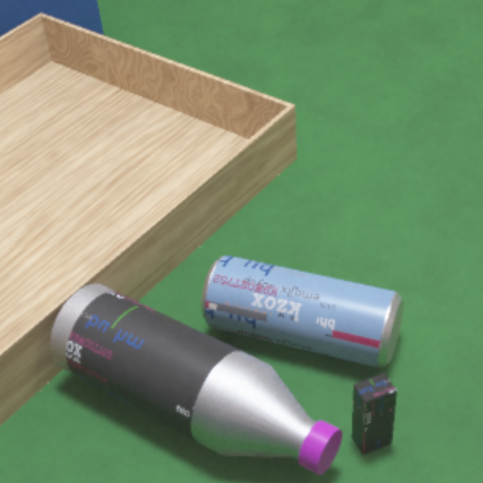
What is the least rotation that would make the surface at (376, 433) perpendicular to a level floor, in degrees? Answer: 0
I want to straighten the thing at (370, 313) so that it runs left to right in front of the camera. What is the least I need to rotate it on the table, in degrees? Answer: 21
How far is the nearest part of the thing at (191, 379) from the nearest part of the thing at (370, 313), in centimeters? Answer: 2.3
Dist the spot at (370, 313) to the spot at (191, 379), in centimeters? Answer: 12.9
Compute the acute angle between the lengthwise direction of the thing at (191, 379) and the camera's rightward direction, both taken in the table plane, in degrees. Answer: 34
